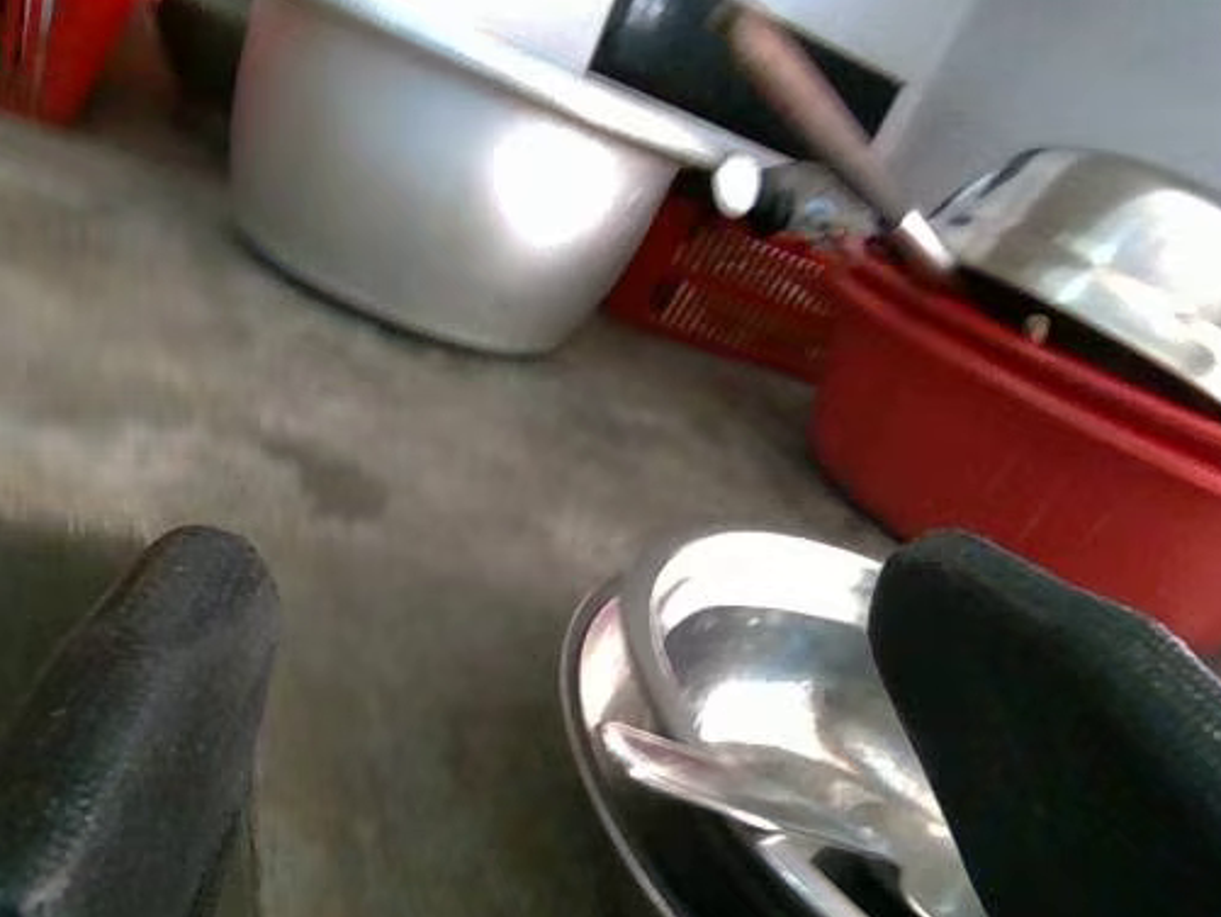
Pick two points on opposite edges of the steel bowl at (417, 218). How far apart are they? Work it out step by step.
Physical size ≈ 12.5 cm
Opposite edges: (374, 315), (497, 40)
Size in pixels = √((497 − 374)² + (315 − 40)²) = 301 px
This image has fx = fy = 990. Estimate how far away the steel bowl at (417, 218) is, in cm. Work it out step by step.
Depth = focal length × physical size / size in pixels = 990 × 12.5 / 301 = 41.1 cm
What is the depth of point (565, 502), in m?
0.35
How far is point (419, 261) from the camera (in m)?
0.41
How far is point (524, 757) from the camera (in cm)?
22.1
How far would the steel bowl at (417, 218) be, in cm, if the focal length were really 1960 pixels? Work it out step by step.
Depth = focal length × physical size / size in pixels = 1960 × 12.5 / 301 = 81.4 cm
